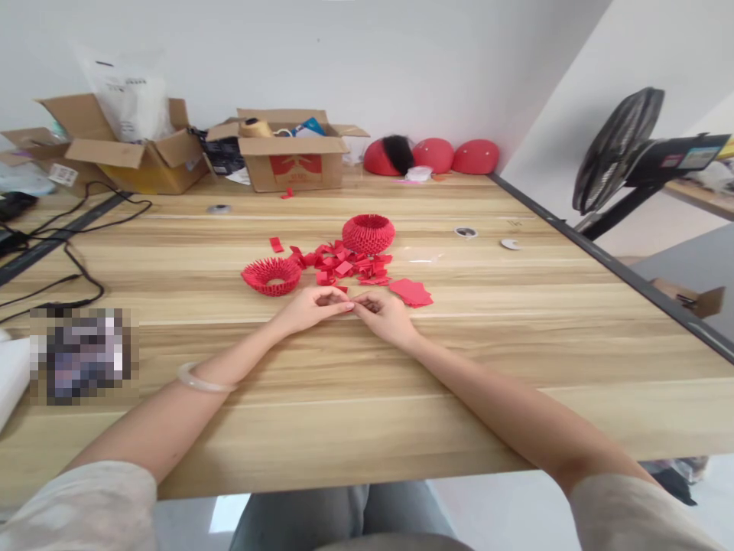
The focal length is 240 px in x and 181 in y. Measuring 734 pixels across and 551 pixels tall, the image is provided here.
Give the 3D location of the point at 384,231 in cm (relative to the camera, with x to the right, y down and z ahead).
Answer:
(3.2, -10.8, 44.8)

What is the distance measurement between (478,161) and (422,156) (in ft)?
0.664

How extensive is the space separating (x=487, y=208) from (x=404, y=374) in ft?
2.190

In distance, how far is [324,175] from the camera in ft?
2.262

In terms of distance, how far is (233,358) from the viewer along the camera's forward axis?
0.263 metres

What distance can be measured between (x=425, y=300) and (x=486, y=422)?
21.9cm

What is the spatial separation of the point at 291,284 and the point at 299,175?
487mm

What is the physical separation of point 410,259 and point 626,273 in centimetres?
46.9

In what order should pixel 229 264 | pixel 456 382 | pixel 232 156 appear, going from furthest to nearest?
pixel 232 156 → pixel 229 264 → pixel 456 382

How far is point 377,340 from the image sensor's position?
1.132 ft

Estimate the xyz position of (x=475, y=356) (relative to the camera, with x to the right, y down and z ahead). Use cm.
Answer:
(15.5, 15.3, 34.3)

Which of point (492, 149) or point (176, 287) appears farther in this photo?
point (492, 149)

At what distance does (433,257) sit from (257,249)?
370mm

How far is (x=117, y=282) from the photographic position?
398 millimetres

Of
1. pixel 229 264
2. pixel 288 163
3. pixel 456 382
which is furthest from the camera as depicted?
pixel 288 163

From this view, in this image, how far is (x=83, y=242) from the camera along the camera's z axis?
463 mm

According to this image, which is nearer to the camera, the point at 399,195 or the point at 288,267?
the point at 288,267

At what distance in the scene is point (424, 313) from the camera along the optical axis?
39.4 centimetres

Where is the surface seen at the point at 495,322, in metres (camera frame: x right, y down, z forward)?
(0.207, 0.102, 0.391)

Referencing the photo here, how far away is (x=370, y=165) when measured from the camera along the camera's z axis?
2.745ft

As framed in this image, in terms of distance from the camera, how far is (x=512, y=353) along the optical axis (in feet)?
1.156

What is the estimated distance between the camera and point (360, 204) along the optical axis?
2.249 ft

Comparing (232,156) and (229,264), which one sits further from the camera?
(232,156)
